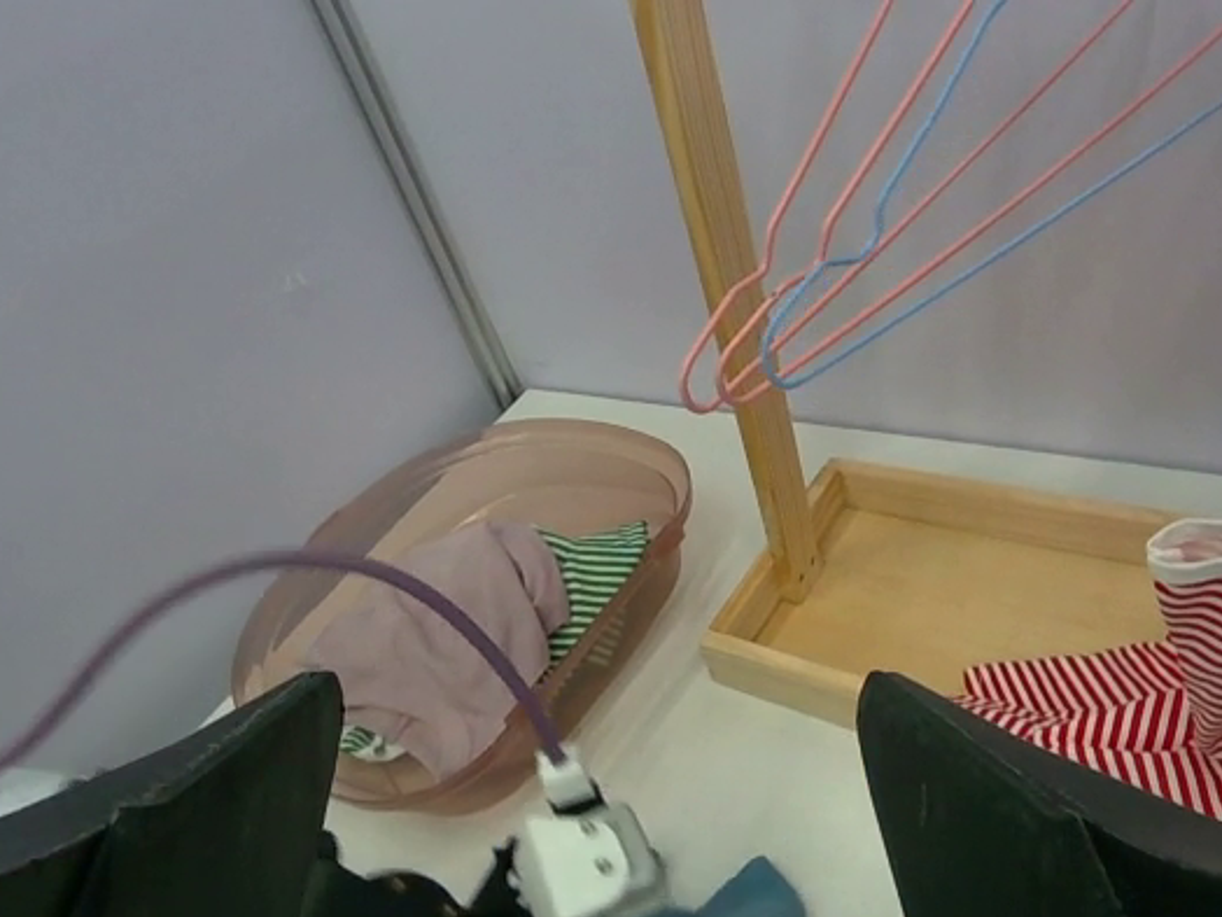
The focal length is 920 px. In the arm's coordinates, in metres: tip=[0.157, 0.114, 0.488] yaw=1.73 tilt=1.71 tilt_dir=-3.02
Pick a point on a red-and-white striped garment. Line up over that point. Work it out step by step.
Red-and-white striped garment: pixel (1218, 717)
Going straight down, the gripper lands: below the picture
Offset right in the picture ~ 0.215 m
Offset up in the picture ~ 0.185 m
Picture right, in the arm's axes = (cos(yaw), sin(yaw)) = (cos(1.73), sin(1.73)) = (-0.159, 0.987)
Picture up, in the arm's axes = (-sin(yaw), cos(yaw)) = (-0.987, -0.159)
Move = offset right * picture right + offset up * picture up = 0.215 * (-0.159, 0.987) + 0.185 * (-0.987, -0.159) = (-0.217, 0.183) m
New position = tip + move = (0.157, 0.114) + (-0.217, 0.183) = (-0.060, 0.297) m
Length of the move = sqrt((-0.217)**2 + 0.183**2) = 0.284 m
Already lined up (within 0.02 m)? 0.284 >= 0.02, so no
